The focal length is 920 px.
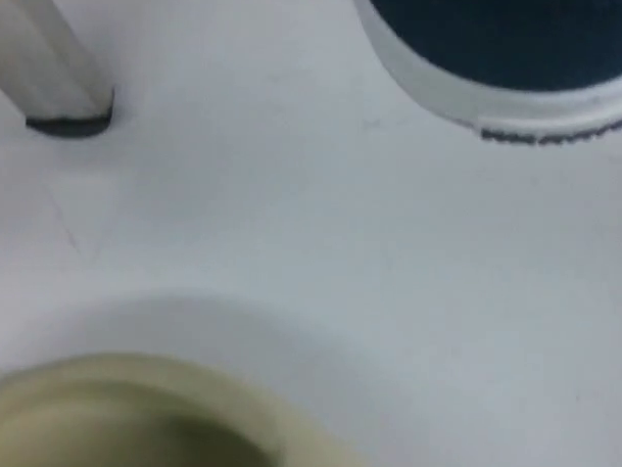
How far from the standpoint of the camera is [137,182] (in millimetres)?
255

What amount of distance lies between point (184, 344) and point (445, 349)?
0.066 meters

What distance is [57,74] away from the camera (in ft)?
0.752

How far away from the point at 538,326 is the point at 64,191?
0.130 meters

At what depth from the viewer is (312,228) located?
24.3cm

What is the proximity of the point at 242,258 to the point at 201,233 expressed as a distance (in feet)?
0.043

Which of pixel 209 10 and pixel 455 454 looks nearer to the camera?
pixel 455 454

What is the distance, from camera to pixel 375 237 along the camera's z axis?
0.240 meters

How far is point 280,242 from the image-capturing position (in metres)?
0.243

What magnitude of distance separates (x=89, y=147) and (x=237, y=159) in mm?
41

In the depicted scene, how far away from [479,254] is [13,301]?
12.0 centimetres

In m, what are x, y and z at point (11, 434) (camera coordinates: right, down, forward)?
(-0.065, 0.044, 0.212)

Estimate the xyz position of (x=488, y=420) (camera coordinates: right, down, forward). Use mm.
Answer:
(43, 45, 220)

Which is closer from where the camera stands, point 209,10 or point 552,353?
point 552,353

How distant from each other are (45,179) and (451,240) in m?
0.111

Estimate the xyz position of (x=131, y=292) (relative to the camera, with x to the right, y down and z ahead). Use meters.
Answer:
(-0.046, 0.015, 0.244)

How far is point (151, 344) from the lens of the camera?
0.238 metres

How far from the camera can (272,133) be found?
25.4 cm

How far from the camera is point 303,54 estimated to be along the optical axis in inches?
10.27

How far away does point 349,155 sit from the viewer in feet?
0.816
